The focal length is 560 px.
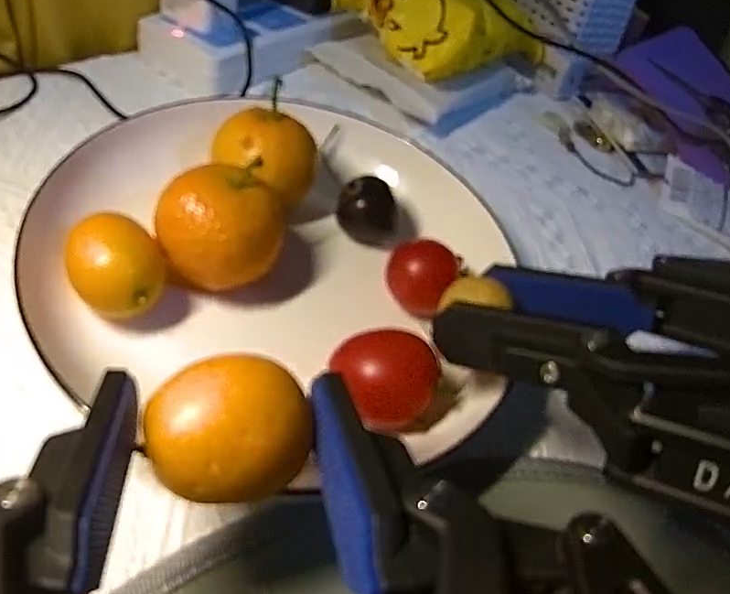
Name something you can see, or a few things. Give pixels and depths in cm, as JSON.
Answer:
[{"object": "white plate", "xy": [40, 318], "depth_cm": 14.3}, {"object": "orange", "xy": [229, 426], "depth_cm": 10.2}]

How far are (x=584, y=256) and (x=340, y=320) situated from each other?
14.5cm

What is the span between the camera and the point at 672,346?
0.250 metres

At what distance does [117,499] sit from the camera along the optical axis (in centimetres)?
8.9

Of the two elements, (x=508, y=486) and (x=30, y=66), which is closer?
(x=508, y=486)

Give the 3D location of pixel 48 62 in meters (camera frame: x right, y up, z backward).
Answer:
(-0.184, 0.142, -0.275)

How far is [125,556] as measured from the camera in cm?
13.1

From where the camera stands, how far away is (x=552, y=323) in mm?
137

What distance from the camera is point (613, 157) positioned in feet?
1.152

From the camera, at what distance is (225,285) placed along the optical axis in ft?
0.592

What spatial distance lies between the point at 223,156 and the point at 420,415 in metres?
0.118

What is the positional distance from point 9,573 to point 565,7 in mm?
465

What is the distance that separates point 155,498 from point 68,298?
70mm

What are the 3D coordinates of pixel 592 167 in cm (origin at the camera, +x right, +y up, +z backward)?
(14.9, 7.7, -33.2)

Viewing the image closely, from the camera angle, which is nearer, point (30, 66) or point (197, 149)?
point (197, 149)

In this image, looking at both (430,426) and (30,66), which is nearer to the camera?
(430,426)

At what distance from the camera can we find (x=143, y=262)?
16.1 centimetres

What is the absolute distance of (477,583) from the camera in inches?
2.65
